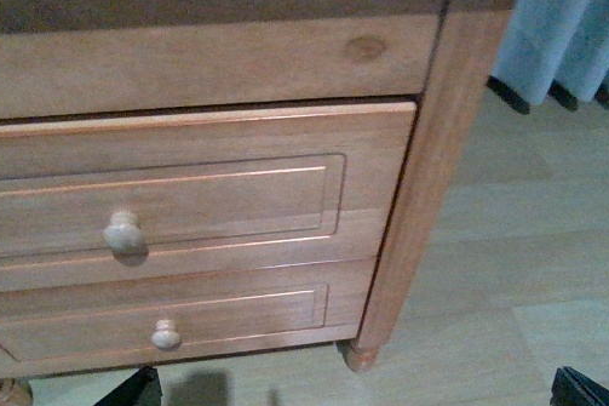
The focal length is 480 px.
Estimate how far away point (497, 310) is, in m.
0.68
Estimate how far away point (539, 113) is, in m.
0.94
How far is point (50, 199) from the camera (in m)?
0.29
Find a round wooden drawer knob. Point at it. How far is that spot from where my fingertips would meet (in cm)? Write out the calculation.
Where the fingertips would meet: at (351, 385), depth ≈ 10.0 cm
Round wooden drawer knob: at (124, 235), depth ≈ 30.7 cm
Ahead = object depth - fingertip depth = 30.7 - 10.0 = 20.7 cm
Right of the fingertips ≈ -12.9 cm
Down from the fingertips ≈ -4.9 cm
Distance = √(ahead² + right² + down²) = √(20.7² + (-12.9)² + (-4.9)²) = 24.9 cm
